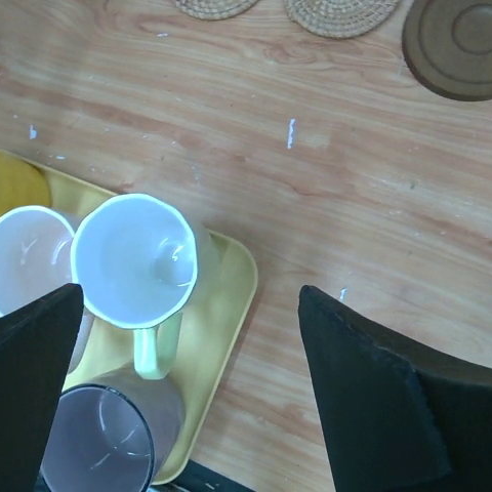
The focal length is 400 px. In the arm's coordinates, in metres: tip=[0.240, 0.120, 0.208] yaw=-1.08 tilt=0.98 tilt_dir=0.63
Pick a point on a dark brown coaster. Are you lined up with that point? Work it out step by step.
Dark brown coaster: pixel (469, 50)
Spot straight below the gripper: (245, 287)
Offset right in the image ≈ 0.179 m
Offset up in the image ≈ 0.184 m
Image right, in the arm's axes = (cos(yaw), sin(yaw)) = (cos(-1.08), sin(-1.08)) = (0.471, -0.882)
Image up, in the arm's axes = (-sin(yaw), cos(yaw)) = (0.882, 0.471)
Move = offset right × image right + offset up × image up = 0.179 × (0.471, -0.882) + 0.184 × (0.882, 0.471) = (0.247, -0.071) m
New position = tip + move = (0.240, 0.120) + (0.247, -0.071) = (0.487, 0.049) m
Distance to move = √(0.247² + (-0.071)²) = 0.257 m
Lined up (within 0.02 m)? 0.257 ≥ 0.02, so no
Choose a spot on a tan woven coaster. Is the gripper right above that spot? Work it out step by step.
Tan woven coaster: pixel (339, 19)
Spot straight below the gripper: (245, 287)
Offset right in the image ≈ 0.083 m
Offset up in the image ≈ 0.224 m
Image right, in the arm's axes = (cos(yaw), sin(yaw)) = (cos(-1.08), sin(-1.08)) = (0.471, -0.882)
Image up, in the arm's axes = (-sin(yaw), cos(yaw)) = (0.882, 0.471)
Move = offset right × image right + offset up × image up = 0.083 × (0.471, -0.882) + 0.224 × (0.882, 0.471) = (0.237, 0.032) m
New position = tip + move = (0.240, 0.120) + (0.237, 0.032) = (0.477, 0.152) m
Distance to move = √(0.237² + 0.032²) = 0.239 m
Lined up (within 0.02 m)? 0.239 ≥ 0.02, so no
